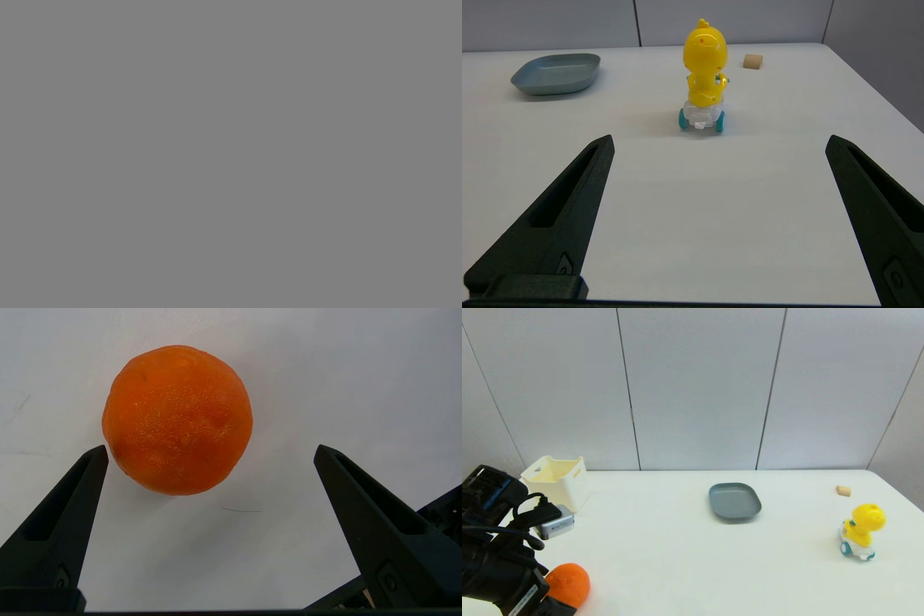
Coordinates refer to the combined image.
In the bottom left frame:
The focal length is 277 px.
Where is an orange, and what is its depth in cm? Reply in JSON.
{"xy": [177, 420], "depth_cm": 11.1}
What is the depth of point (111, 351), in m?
0.17
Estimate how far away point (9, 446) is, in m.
0.18
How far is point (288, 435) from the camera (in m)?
0.19
